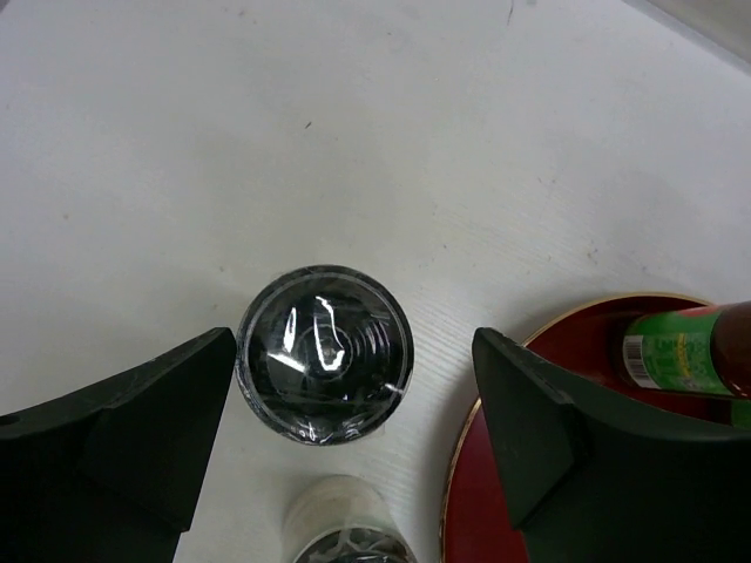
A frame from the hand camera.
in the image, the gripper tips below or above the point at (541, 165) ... Below.
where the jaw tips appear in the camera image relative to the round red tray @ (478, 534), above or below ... Above.
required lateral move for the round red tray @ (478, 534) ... Right.
